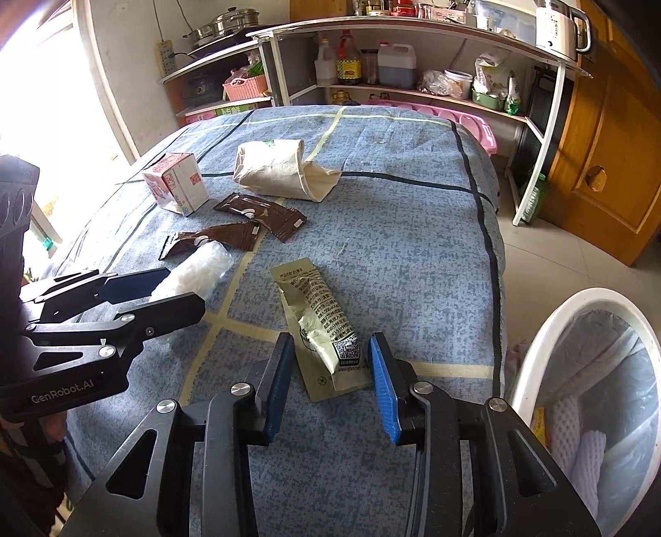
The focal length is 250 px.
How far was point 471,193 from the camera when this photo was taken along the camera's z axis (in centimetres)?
18.5

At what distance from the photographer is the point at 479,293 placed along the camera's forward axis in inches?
5.00

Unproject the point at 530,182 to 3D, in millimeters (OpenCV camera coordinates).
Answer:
(744, -353, 670)

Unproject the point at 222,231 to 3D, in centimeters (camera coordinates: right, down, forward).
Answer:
(-7.8, -3.4, 17.3)

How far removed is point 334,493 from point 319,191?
0.189 metres

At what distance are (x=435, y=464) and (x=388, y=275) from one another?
0.108 meters

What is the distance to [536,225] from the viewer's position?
0.815 metres

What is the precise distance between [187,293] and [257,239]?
68 mm

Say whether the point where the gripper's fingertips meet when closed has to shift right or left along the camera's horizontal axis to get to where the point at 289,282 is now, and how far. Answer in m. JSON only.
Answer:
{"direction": "left", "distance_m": 0.022}

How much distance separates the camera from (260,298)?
5.69 inches

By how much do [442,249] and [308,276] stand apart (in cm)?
8.5

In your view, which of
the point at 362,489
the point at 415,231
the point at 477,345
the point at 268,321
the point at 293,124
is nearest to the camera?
the point at 362,489

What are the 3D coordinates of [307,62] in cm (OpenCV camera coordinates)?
(-9.7, -97.6, 83.9)

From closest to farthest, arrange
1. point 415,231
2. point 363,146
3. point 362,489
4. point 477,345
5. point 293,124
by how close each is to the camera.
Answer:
point 362,489 < point 477,345 < point 415,231 < point 363,146 < point 293,124

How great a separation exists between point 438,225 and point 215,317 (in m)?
0.157

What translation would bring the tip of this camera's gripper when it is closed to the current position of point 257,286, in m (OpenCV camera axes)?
(-0.044, -0.031, 0.020)

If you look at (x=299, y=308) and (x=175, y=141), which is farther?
(x=175, y=141)

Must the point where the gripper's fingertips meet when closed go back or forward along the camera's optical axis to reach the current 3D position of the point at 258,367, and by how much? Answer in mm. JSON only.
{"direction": "back", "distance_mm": 37}

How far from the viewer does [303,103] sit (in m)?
0.946

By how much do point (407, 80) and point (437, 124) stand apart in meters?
0.850

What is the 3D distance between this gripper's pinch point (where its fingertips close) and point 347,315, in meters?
0.019

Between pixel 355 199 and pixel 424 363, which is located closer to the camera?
pixel 424 363

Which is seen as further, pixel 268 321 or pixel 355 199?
pixel 355 199

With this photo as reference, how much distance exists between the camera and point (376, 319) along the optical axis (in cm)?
12.9

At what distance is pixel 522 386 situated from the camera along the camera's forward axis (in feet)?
0.310

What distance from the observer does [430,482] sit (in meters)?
0.041

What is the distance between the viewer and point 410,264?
5.69 inches
